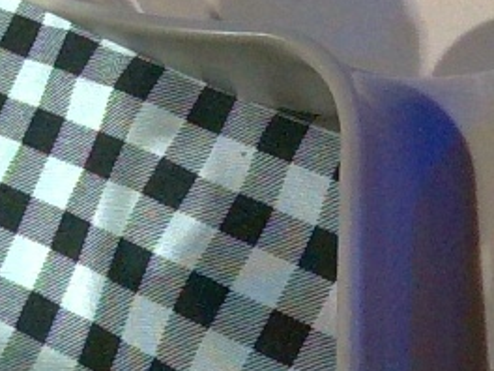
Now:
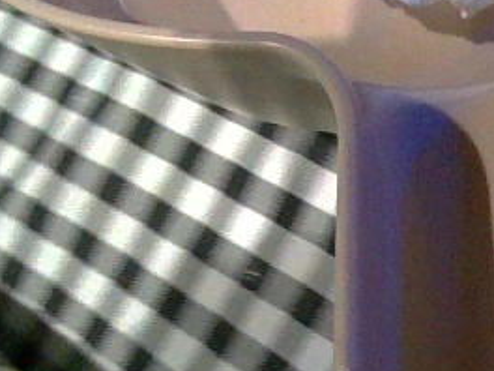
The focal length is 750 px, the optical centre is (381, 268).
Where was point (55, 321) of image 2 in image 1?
out of view
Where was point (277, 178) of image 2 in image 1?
out of view
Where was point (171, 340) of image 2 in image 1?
out of view
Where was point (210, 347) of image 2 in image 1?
out of view
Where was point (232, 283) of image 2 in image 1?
out of view
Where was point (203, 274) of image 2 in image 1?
out of view
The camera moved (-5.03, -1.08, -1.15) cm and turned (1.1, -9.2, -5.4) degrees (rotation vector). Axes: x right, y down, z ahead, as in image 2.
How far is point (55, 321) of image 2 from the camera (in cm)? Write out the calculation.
In image 1: out of view, so can't triangulate
Depth ≈ 23.7 cm
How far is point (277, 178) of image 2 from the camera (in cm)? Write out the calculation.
In image 1: out of view, so can't triangulate
Depth ≈ 22.1 cm
